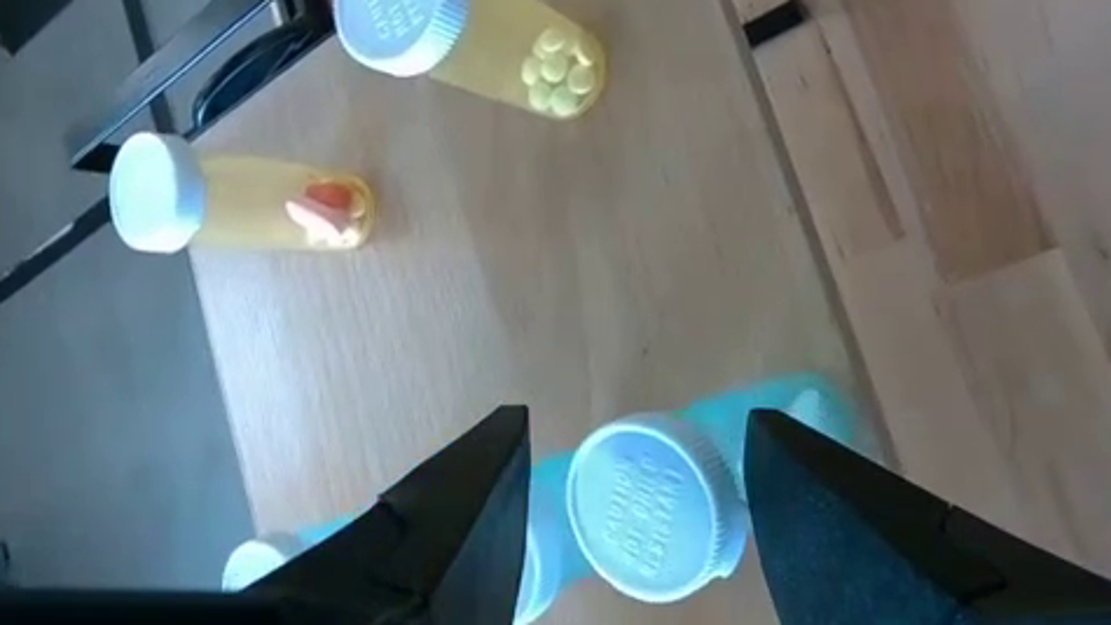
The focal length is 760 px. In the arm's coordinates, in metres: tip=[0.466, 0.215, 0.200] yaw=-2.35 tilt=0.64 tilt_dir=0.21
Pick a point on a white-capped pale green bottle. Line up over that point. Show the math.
White-capped pale green bottle: pixel (653, 506)
Going straight down, the gripper lands at: (652, 445)
Error right in the image ≈ 0.005 m
Error up in the image ≈ -0.006 m
Image right, in the arm's axes = (cos(yaw), sin(yaw)) = (cos(-2.35), sin(-2.35)) = (-0.703, -0.711)
Image up, in the arm's axes = (-sin(yaw), cos(yaw)) = (0.711, -0.703)
Move = error right · image right + error up · image up = 0.005 · (-0.703, -0.711) + (-0.006) · (0.711, -0.703) = (-0.008, 0.001) m
New position = tip + move = (0.466, 0.215) + (-0.008, 0.001) = (0.458, 0.216) m
Length of the move = √((-0.008)² + 0.001²) = 0.008 m
Lined up already (within 0.02 m)? 0.008 < 0.02, so yes
